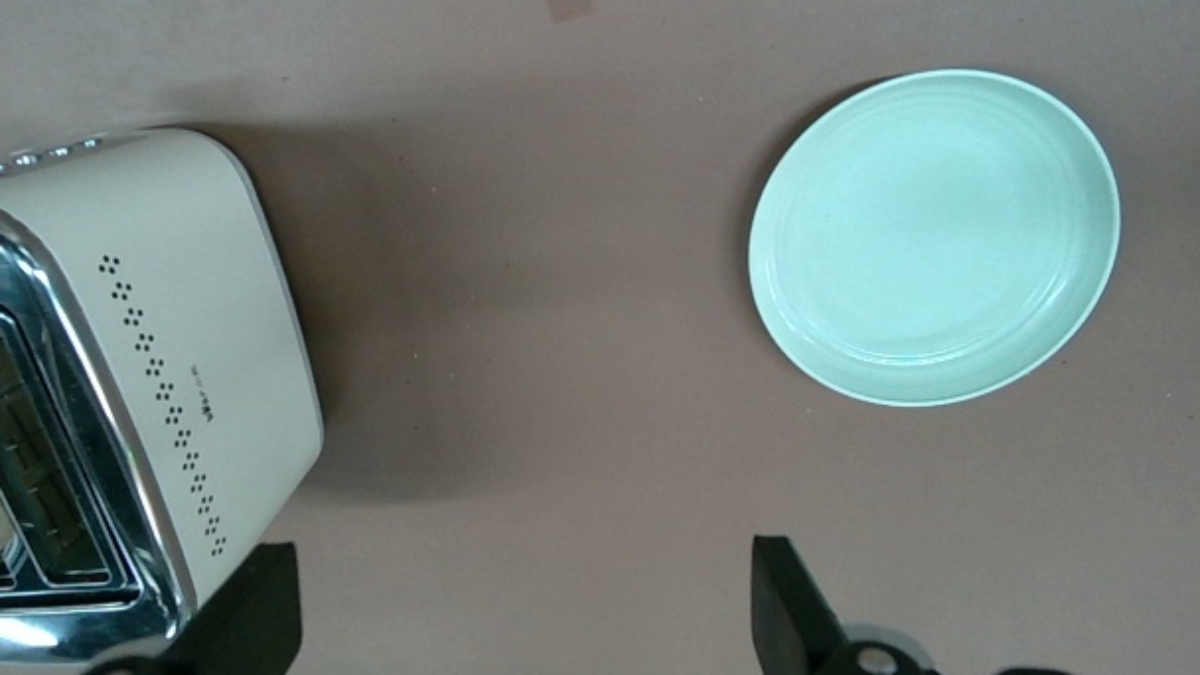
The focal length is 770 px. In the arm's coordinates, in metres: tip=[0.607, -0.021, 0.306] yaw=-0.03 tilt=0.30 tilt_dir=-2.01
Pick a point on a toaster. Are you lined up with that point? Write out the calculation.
Toaster: pixel (180, 358)
Where the gripper would land: (624, 183)
Error right in the picture ≈ -0.212 m
Error up in the picture ≈ -0.058 m
Picture right, in the arm's axes = (cos(yaw), sin(yaw)) = (cos(-0.03), sin(-0.03)) = (1.000, -0.030)
Picture up, in the arm's axes = (-sin(yaw), cos(yaw)) = (0.030, 1.000)
Move = error right × picture right + error up × picture up = -0.212 × (1.000, -0.030) + (-0.058) × (0.030, 1.000) = (-0.214, -0.052) m
Goal = tip + move = (0.607, -0.021) + (-0.214, -0.052) = (0.393, -0.073) m
Distance to move = √((-0.214)² + (-0.052)²) = 0.220 m
Lined up (within 0.02 m)? 0.220 ≥ 0.02, so no
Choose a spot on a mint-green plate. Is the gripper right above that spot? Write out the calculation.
Mint-green plate: pixel (932, 235)
Where the gripper would land: (624, 183)
Error right in the picture ≈ 0.178 m
Error up in the picture ≈ -0.027 m
Picture right, in the arm's axes = (cos(yaw), sin(yaw)) = (cos(-0.03), sin(-0.03)) = (1.000, -0.030)
Picture up, in the arm's axes = (-sin(yaw), cos(yaw)) = (0.030, 1.000)
Move = error right × picture right + error up × picture up = 0.178 × (1.000, -0.030) + (-0.027) × (0.030, 1.000) = (0.177, -0.032) m
Goal = tip + move = (0.607, -0.021) + (0.177, -0.032) = (0.784, -0.053) m
Distance to move = √(0.177² + (-0.032)²) = 0.180 m
Lined up (within 0.02 m)? 0.180 ≥ 0.02, so no
